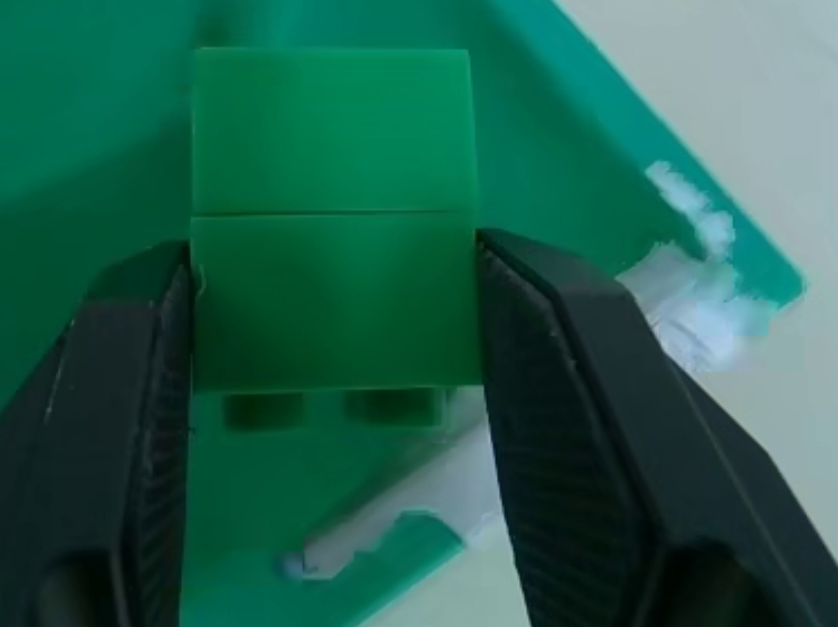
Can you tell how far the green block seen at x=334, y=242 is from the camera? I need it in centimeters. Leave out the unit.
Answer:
9.4
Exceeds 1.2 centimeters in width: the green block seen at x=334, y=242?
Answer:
yes
